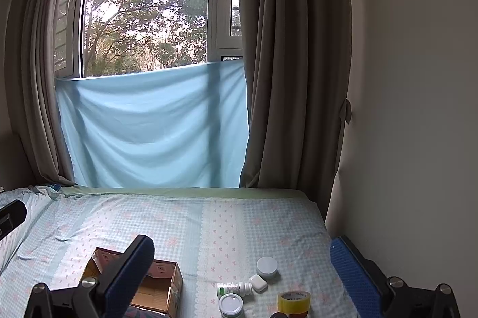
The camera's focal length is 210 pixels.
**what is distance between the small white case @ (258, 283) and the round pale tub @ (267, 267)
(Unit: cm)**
around 5.7cm

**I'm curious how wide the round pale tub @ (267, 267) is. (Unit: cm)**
around 6.9cm

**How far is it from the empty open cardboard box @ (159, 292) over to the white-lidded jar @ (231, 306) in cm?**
around 24.1cm

